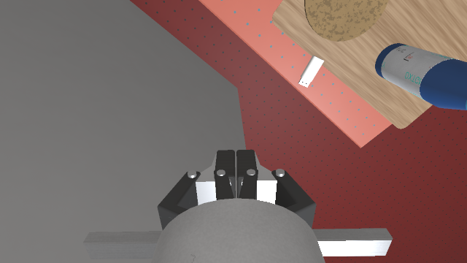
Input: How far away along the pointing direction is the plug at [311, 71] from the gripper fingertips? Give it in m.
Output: ~0.200 m
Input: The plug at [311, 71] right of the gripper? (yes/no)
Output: yes
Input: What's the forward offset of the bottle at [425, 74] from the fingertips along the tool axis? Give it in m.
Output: ~0.122 m
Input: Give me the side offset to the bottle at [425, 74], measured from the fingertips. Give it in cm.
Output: right: 19.5 cm
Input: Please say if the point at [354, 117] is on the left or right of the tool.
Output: right
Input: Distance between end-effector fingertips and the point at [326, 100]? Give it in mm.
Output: ~252 mm
